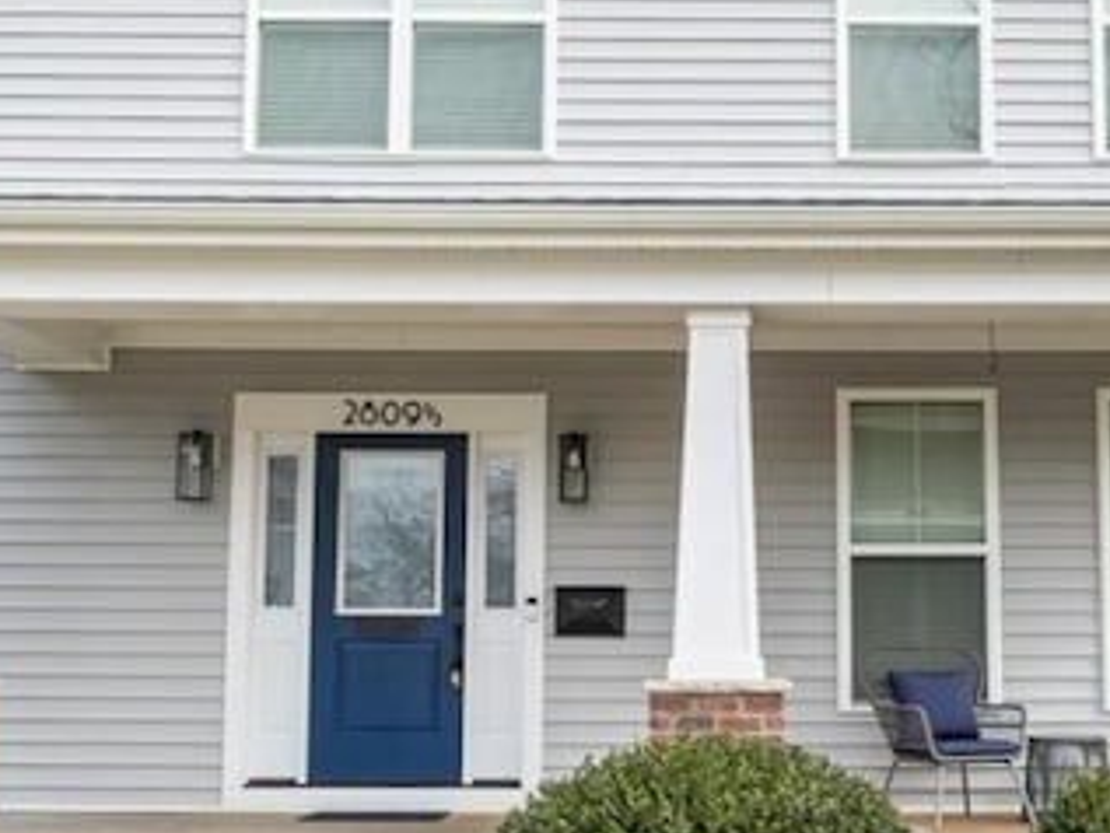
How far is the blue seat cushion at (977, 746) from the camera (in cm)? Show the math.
Edges: (936, 748), (1022, 747)
Real span ≈ 39.9 cm
Span in the image = √((1022 - 936)² + (748 - 747)²) = 86 px
Focal length ≈ 1930 px
Depth = focal length × real span / span in the image = 1930 × 39.9 / 86 = 895.4 cm
